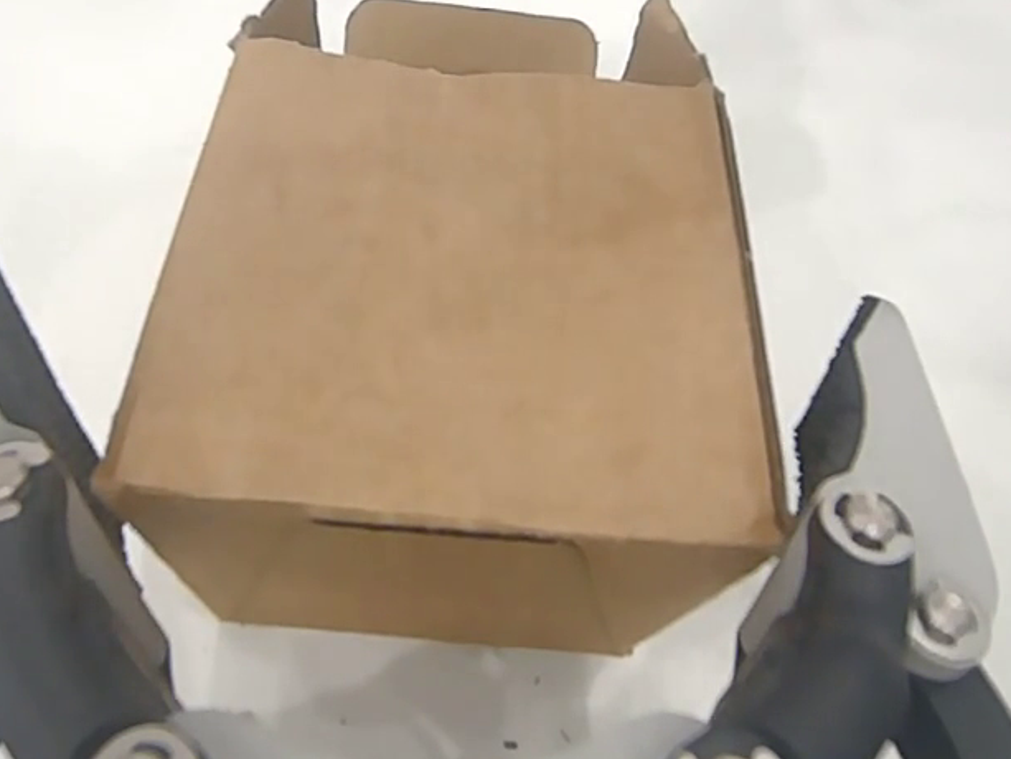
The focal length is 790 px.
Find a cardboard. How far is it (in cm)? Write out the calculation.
Position in the image: (451, 375)
Edges: (158, 289), (760, 333)
Size in pixels = sqrt((760 - 158)^2 + (333 - 289)^2) = 604 px
Real size: about 8.0 cm
Depth = focal length * real size / size in pixels = 790 * 8.0 / 604 = 10.5 cm
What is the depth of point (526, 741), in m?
0.146
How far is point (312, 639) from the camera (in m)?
0.154
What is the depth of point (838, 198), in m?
0.227
